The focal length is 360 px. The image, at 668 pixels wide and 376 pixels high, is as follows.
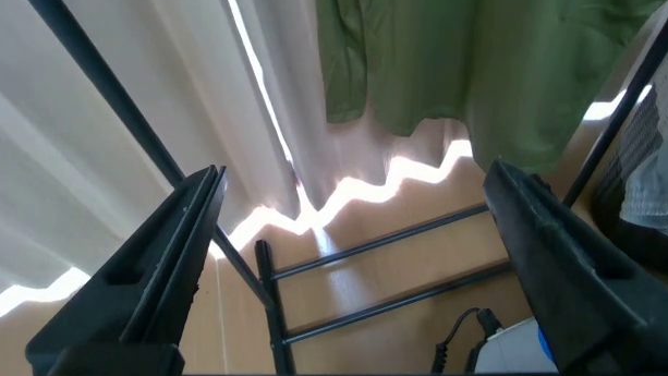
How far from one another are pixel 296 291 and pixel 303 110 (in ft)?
1.462

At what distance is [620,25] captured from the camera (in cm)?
35.1

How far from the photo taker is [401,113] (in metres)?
0.577

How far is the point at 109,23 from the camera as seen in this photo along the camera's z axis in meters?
0.533

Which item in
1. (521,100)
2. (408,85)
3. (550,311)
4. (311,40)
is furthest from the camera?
(311,40)

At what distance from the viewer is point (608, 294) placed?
10.2cm

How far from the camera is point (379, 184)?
101.2 centimetres

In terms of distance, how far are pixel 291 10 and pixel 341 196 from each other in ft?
1.768

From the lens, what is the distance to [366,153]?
3.020 feet

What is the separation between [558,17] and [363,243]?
0.673m

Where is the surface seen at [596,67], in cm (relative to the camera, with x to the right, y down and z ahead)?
(29.1, -13.4, 39.3)

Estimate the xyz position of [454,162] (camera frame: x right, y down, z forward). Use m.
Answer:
(0.355, -0.074, 1.049)

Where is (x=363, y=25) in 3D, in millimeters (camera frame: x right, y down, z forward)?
(43, -242, 527)

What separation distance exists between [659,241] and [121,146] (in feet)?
3.611

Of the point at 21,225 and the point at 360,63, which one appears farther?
the point at 21,225

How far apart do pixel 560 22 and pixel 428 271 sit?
0.629 m

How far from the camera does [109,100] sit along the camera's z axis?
344 millimetres

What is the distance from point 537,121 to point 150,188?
2.564 ft

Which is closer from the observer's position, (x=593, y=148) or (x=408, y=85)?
(x=408, y=85)

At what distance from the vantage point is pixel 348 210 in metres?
1.005

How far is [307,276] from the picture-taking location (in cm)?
90.5

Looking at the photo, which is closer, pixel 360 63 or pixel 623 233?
pixel 360 63

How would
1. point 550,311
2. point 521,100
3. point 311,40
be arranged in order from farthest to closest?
point 311,40
point 521,100
point 550,311
